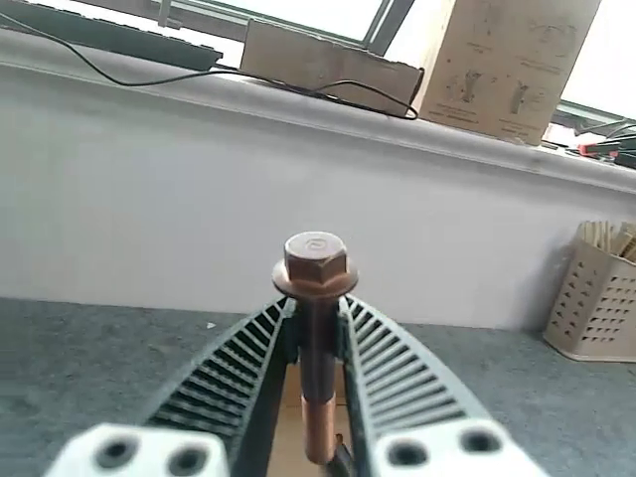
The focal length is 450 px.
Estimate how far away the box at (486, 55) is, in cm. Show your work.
True size ~ 18.5 cm
Edge pixels: (427, 42), (569, 73)
Size in pixels = sqrt((569 - 427)**2 + (73 - 42)**2) = 145 px
Distance from the camera = focal length * true size / size in pixels = 450 * 18.5 / 145 = 57.4 cm
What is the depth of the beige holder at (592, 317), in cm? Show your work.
True size ~ 15.7 cm
Edge pixels: (585, 360), (621, 258)
Size in pixels = sqrt((621 - 585)**2 + (360 - 258)**2) = 108 px
Distance from the camera = focal length * true size / size in pixels = 450 * 15.7 / 108 = 65.4 cm
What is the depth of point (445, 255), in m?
0.60
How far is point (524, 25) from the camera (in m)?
0.52
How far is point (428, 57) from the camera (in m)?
0.54
